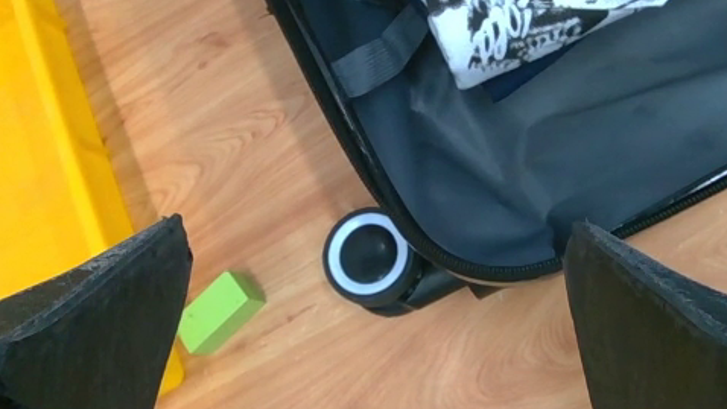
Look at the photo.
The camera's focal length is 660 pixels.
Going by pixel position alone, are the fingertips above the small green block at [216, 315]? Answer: Yes.
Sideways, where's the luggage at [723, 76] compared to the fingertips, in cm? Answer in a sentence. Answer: The left/right gap between the gripper fingers and the luggage at [723, 76] measures 16.8 cm right.
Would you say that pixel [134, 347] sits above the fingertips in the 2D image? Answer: No.
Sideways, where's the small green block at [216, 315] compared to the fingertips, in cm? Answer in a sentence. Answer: The left/right gap between the gripper fingers and the small green block at [216, 315] measures 10.0 cm left.
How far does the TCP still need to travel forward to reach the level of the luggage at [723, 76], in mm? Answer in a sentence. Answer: Ignoring sideways offset, the luggage at [723, 76] is ahead of the fingertips along the approach axis by 153 mm.
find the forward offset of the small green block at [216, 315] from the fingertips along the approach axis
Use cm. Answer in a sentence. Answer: In the gripper's forward direction, the gap from the tips to the small green block at [216, 315] measures 9.5 cm.
